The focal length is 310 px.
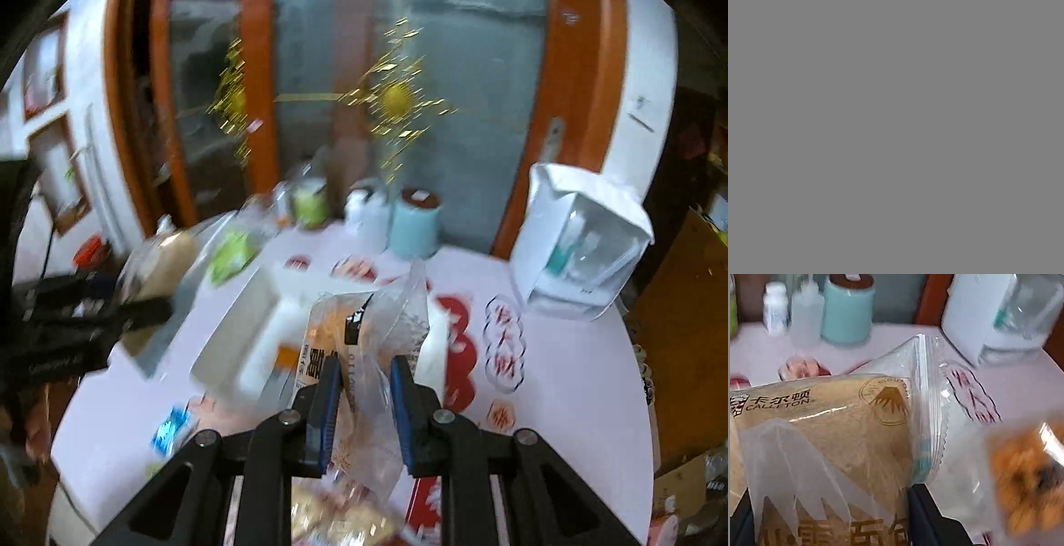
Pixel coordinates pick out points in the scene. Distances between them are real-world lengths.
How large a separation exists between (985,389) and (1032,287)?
0.807 ft

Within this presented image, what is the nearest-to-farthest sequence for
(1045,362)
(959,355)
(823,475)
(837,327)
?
(823,475)
(837,327)
(959,355)
(1045,362)

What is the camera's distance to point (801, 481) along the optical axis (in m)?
0.103

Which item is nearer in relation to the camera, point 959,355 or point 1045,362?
point 959,355

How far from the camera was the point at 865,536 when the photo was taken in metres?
0.106

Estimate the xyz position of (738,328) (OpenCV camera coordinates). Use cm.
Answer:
(-30.7, -16.6, 54.4)

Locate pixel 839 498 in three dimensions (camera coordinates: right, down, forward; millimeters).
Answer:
(-20, 31, 105)

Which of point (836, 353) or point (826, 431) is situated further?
point (836, 353)

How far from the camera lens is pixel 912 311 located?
0.764 m

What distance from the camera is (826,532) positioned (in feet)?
0.338

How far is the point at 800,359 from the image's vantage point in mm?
547

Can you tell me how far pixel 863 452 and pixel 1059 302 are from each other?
0.714 m

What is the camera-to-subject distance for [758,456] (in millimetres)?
101

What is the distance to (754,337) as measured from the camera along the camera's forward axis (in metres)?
0.562

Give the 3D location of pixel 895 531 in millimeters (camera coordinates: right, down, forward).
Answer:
(1, 44, 109)

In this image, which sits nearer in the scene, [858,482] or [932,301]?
[858,482]

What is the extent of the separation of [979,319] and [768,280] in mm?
441

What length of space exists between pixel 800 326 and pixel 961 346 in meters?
0.348

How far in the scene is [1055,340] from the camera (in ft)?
6.945

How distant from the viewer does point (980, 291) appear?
579 millimetres

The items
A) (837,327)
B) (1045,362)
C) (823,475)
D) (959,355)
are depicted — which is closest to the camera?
(823,475)

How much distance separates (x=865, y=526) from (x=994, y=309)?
552 millimetres

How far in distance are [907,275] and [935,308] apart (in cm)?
10.9
